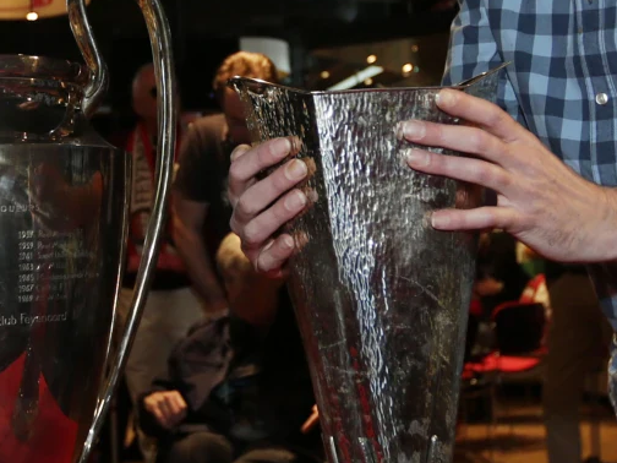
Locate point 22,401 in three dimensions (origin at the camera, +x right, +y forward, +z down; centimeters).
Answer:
(-20, 76, 12)

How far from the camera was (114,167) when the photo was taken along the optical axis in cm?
79

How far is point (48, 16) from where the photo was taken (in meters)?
5.94

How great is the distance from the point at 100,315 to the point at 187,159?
2743 millimetres

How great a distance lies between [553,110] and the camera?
1.19 meters

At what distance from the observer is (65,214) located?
0.74 m

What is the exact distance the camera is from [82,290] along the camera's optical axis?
0.78 meters

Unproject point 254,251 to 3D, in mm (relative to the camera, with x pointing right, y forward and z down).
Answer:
(-42, 822, 15)

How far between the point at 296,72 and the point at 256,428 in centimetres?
355

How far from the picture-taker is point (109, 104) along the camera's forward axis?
6.11 m

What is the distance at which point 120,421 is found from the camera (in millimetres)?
5691

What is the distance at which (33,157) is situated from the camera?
2.35ft

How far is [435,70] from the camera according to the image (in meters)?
5.68

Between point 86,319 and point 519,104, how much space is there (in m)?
0.61

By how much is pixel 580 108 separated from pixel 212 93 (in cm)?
462

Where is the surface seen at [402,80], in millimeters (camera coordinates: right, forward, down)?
(446, 5554, -752)

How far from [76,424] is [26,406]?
6 cm

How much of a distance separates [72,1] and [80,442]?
335mm
